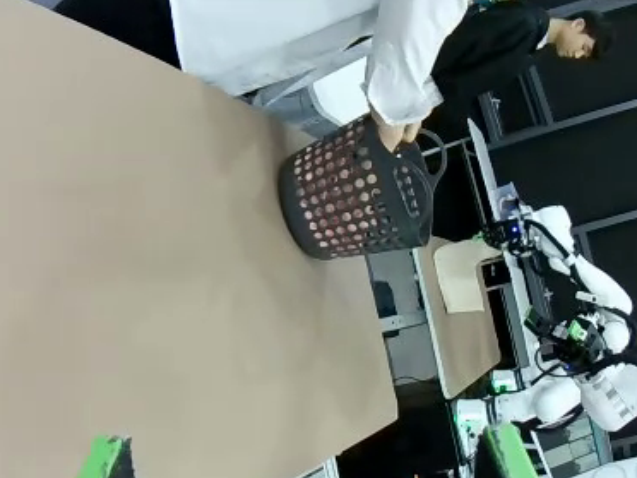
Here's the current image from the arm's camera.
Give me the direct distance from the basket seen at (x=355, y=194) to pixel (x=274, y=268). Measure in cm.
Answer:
16.7 cm
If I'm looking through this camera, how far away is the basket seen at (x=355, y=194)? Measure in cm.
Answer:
94.8 cm
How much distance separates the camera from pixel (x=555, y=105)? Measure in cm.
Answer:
449.5 cm
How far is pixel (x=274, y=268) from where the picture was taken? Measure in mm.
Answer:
949 mm
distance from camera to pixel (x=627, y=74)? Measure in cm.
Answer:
420.9 cm
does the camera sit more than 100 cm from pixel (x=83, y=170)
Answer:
no
